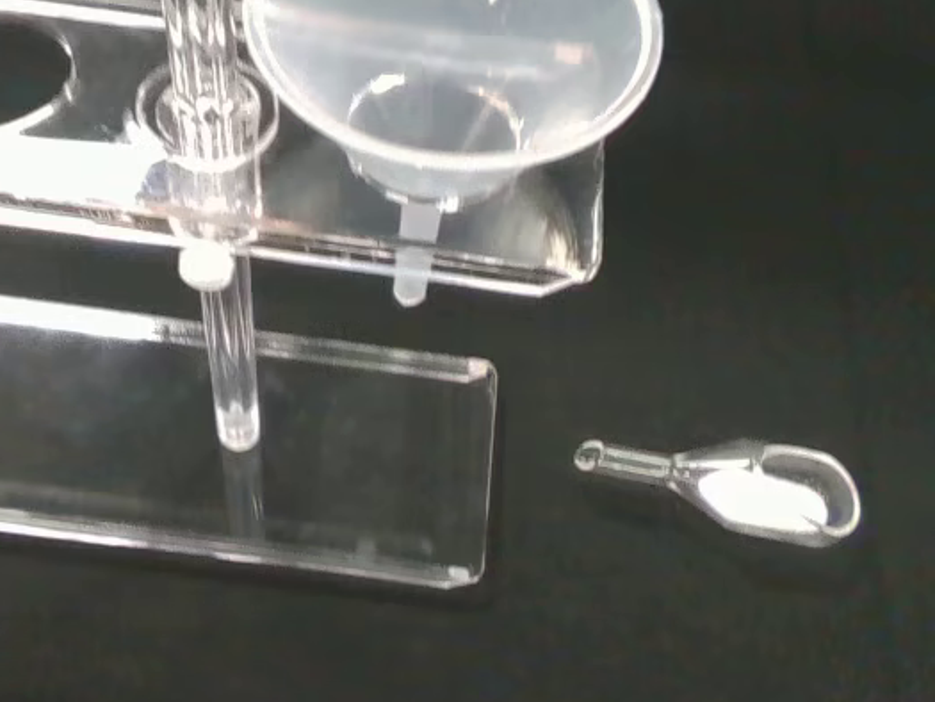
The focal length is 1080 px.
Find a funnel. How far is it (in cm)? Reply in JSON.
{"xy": [465, 54], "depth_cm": 27.2}
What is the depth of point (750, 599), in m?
0.407
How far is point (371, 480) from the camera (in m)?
0.421
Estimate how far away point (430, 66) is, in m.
0.274
